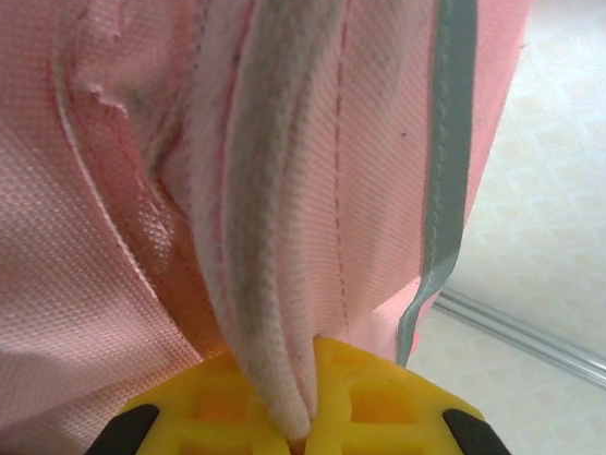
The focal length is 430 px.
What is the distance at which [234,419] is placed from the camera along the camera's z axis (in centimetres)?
7.0

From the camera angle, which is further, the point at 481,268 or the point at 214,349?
the point at 481,268

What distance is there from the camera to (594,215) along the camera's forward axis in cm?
48.3

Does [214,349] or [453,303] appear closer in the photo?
[214,349]

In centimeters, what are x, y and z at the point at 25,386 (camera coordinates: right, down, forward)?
(-4.4, 2.5, 6.6)

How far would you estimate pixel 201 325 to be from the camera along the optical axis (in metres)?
0.075

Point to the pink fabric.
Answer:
(275,295)

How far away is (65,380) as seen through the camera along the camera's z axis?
0.231 ft

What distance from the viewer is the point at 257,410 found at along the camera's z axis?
0.209 ft

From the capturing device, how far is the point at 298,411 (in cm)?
6.2

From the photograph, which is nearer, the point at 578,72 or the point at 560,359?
the point at 578,72

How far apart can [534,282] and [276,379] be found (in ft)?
2.138

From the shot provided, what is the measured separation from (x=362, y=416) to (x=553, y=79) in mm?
435

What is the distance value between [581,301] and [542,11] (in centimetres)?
40.6

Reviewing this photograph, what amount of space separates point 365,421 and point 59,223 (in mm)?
57

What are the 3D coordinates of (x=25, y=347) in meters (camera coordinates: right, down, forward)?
(-0.042, 0.018, 0.064)

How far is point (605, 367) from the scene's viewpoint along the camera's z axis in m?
0.653

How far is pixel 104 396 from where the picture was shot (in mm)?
76
